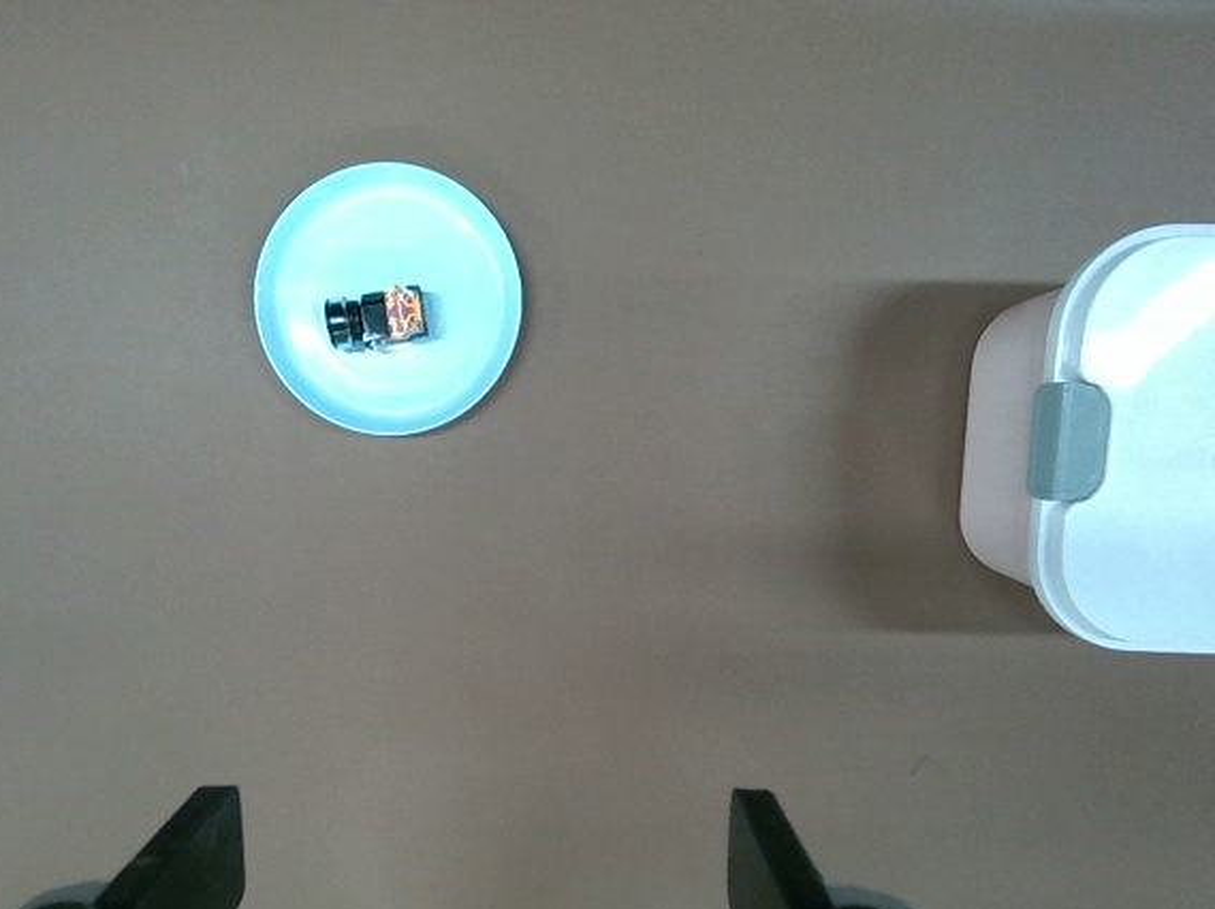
- What's the distance from my viewpoint to the light blue plate seen at [376, 225]?
- 576 millimeters
- Measure the width of the light blue plate seen at [376, 225] from the image.
- 184 millimeters
